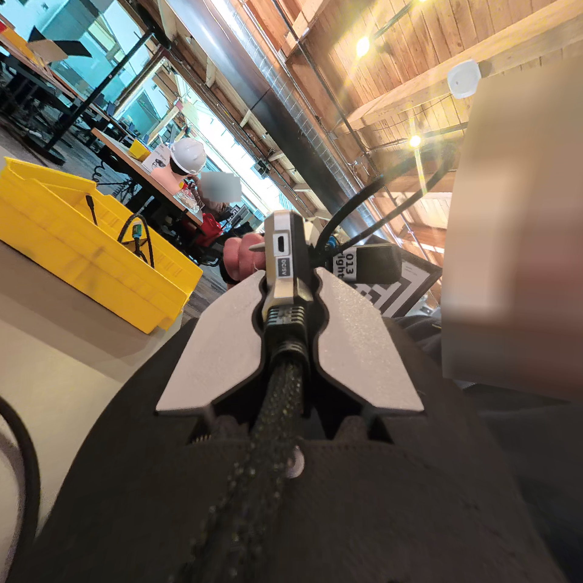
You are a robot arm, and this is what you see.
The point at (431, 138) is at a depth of 3.1 metres.
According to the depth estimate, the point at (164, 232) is 3.1 metres from the camera.
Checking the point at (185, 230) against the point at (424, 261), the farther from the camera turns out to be the point at (185, 230).
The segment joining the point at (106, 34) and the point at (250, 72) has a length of 3.5 metres.
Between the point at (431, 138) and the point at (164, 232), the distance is 3.6 metres.
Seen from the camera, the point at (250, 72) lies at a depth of 3.5 metres.
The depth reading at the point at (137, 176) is 1.6 metres.
